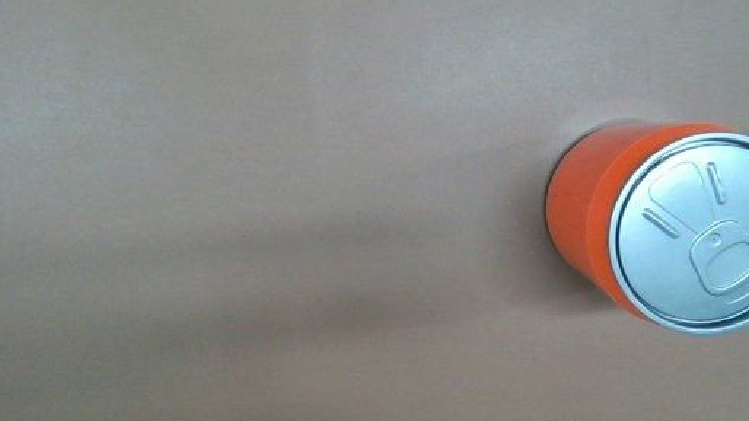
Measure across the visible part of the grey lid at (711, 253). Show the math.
True size ≈ 16.3 cm
Edges: (711, 134), (711, 332)
Size in pixels = 332 - 134 = 198 px
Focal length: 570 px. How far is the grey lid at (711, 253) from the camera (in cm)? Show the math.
Depth = focal length × true size / size in pixels = 570 × 16.3 / 198 = 46.9 cm
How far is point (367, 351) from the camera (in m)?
0.682
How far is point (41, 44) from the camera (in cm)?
62.1
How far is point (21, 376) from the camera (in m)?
0.696
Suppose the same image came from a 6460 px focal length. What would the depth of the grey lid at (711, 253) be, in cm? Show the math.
Depth = focal length × true size / size in pixels = 6460 × 16.3 / 198 = 531.8 cm
